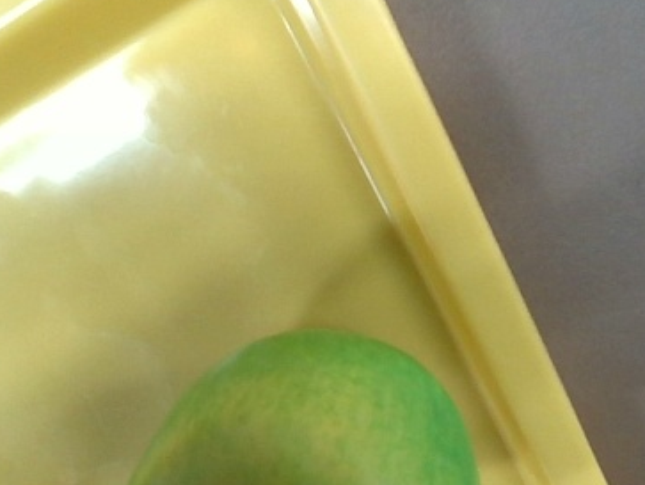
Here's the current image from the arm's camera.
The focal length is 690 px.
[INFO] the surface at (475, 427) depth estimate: 8.0 inches
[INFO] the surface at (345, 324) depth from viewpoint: 7.9 inches
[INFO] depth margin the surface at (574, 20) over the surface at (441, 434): 1.1 inches
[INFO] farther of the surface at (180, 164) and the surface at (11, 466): the surface at (11, 466)
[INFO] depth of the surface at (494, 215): 7.4 inches
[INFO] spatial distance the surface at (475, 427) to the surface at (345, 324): 2.0 inches
